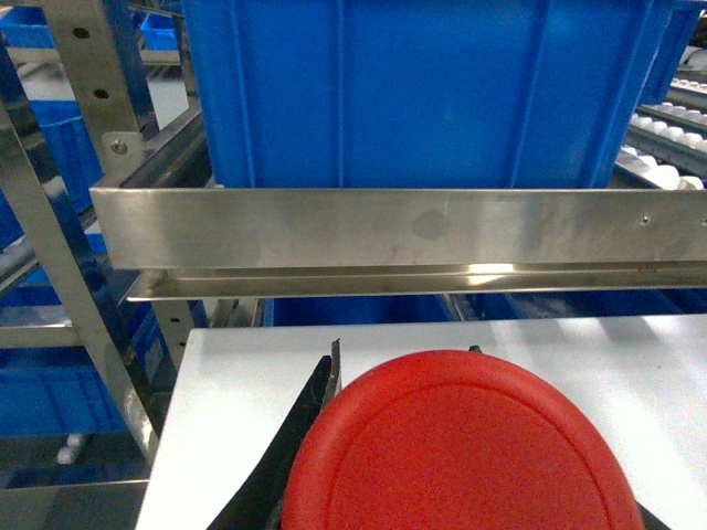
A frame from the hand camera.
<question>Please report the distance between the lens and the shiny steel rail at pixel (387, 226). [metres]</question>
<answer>I'd estimate 0.343 m.</answer>
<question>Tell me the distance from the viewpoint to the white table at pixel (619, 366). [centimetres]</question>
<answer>That's 44.0 cm.</answer>
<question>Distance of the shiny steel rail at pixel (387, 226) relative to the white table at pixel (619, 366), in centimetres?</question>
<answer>Somewhere around 28.4 cm.</answer>
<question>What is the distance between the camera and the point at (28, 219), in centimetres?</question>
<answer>That's 44.2 cm.</answer>
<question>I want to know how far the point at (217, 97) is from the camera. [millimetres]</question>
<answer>The depth is 300 mm.</answer>
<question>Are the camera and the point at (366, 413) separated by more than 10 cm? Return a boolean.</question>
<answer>False</answer>
